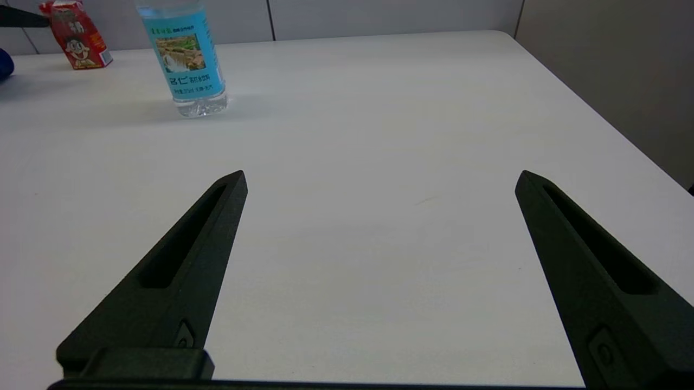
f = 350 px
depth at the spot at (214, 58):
14 inches
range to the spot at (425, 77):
17 inches
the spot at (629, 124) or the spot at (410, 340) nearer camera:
the spot at (410, 340)
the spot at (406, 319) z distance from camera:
8 inches
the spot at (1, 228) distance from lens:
11 inches
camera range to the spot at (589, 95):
24 inches
